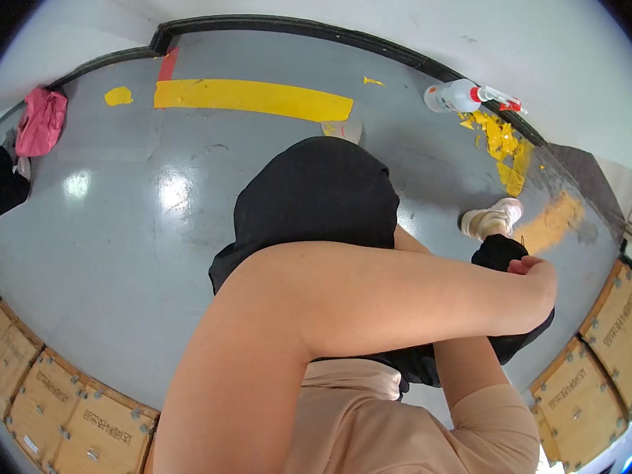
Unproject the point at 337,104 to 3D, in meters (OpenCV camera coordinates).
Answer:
(0.048, -0.310, 0.504)

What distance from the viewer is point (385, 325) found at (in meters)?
0.117

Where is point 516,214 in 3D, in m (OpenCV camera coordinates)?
(0.621, -0.083, 0.563)

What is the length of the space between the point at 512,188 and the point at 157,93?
1087mm

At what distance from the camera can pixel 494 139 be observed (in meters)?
0.519

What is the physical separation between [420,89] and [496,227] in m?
0.409

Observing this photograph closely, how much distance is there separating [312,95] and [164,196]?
0.480 metres

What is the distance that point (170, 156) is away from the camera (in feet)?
1.793

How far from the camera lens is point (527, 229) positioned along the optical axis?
64.9cm

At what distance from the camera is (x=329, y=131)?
525 millimetres

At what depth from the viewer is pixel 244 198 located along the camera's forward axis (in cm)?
21.1

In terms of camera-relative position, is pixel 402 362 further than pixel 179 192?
No

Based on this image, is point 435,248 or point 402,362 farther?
point 435,248

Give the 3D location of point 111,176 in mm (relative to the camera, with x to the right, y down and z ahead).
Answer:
(-669, -213, 567)

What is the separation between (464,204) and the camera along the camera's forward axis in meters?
0.615

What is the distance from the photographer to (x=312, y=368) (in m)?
0.306

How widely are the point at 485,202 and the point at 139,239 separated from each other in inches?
43.66

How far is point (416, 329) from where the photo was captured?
0.119m

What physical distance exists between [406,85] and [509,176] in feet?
1.427

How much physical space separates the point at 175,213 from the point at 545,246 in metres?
1.366
